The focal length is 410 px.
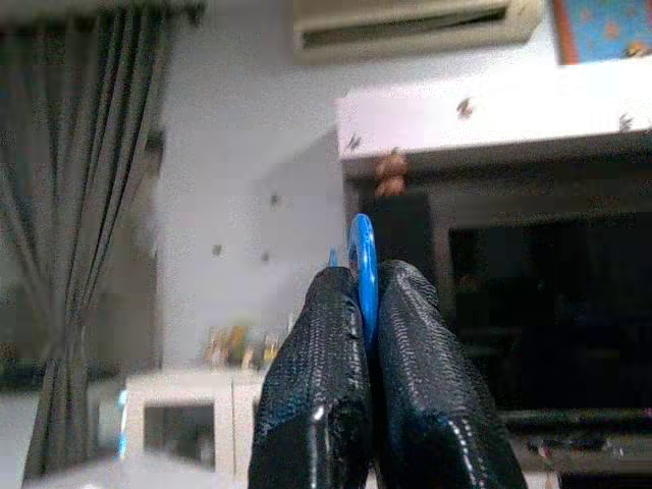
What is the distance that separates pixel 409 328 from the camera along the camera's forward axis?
6.9 centimetres

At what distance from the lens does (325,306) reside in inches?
2.85

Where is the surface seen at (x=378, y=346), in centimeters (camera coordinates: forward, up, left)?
(7.2, -1.9, -0.9)

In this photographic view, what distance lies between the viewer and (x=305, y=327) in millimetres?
69

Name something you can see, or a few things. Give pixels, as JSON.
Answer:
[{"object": "blue hanger", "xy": [362, 266]}]

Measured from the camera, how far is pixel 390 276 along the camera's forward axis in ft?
0.269

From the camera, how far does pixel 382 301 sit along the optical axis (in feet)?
0.257

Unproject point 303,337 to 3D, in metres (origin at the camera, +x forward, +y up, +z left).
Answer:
(0.067, -0.016, 0.004)

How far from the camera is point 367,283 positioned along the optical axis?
7.9 cm

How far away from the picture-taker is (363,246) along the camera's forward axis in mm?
87

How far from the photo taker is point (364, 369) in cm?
6.3
